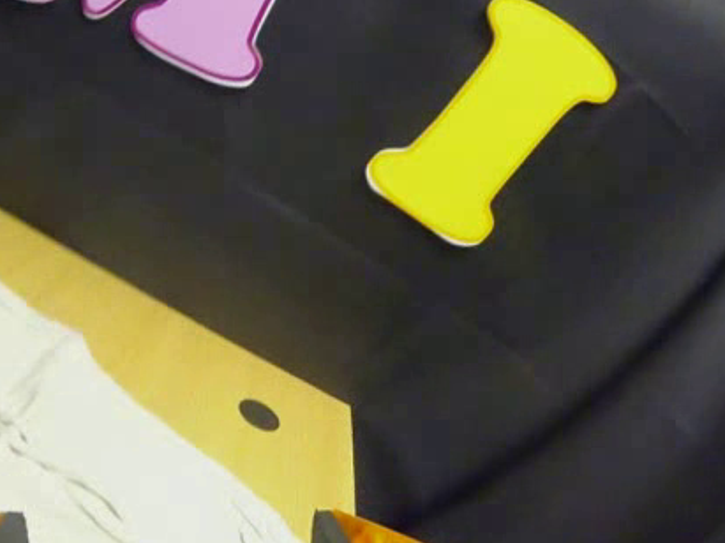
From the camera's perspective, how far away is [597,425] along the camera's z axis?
2.141 feet

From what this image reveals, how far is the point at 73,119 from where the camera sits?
0.568 meters

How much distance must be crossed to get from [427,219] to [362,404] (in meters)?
0.314

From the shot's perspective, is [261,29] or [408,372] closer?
[261,29]

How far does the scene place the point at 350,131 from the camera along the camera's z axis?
581 mm

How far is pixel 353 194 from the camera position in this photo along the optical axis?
2.018 ft

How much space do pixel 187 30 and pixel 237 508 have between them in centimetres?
53.5

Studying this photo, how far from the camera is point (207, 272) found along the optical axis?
675mm

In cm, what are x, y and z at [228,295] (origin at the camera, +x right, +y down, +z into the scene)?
(-16.7, 3.4, 69.1)

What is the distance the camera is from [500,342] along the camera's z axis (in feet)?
2.315

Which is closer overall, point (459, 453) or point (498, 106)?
point (498, 106)

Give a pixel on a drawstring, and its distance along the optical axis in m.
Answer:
[97, 503], 0.362 m

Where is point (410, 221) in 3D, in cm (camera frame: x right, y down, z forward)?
(5.5, -6.2, 63.0)

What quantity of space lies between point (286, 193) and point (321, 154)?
6.5 centimetres

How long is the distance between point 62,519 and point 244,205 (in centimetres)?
42.2

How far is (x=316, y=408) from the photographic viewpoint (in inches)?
28.23

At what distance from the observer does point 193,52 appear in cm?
53.0
